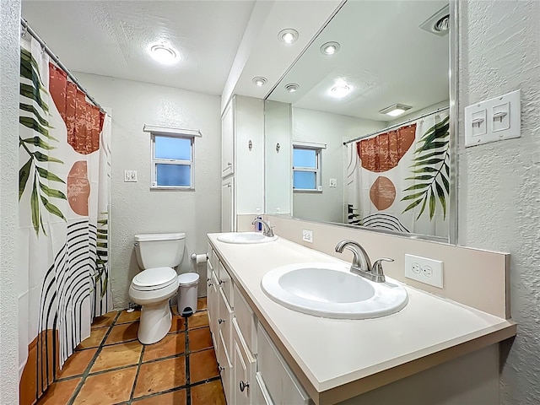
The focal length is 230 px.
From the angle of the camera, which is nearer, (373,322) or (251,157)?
(373,322)

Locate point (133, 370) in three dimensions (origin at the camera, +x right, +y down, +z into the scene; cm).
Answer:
(-87, 108, 148)

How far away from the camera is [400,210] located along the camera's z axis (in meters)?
0.95

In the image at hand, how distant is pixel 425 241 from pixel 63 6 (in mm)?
2312

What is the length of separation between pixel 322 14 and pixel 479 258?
4.24ft

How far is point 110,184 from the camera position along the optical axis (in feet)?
7.14

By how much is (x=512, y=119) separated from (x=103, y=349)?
2.48 metres

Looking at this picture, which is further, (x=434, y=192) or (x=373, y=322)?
(x=434, y=192)

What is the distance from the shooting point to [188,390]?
1342 millimetres

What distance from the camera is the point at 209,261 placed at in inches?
68.8

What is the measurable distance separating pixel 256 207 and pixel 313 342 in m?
1.68

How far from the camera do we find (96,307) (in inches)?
78.3

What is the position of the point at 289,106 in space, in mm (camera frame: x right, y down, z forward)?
(155, -749, 1810)

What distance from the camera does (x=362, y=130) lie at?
120 centimetres

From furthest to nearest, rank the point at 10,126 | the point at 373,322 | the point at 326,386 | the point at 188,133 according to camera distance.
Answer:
1. the point at 188,133
2. the point at 10,126
3. the point at 373,322
4. the point at 326,386

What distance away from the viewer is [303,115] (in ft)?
5.42

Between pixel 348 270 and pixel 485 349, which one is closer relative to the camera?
pixel 485 349

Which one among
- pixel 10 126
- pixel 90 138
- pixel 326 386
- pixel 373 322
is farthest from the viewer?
pixel 90 138

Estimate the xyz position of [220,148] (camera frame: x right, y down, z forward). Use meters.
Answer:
(-0.55, -0.61, 2.58)

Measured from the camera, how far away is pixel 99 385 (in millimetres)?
1363

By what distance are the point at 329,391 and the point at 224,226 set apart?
214 cm

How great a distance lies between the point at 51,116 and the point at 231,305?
55.7 inches

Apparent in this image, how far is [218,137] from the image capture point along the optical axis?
8.46 ft
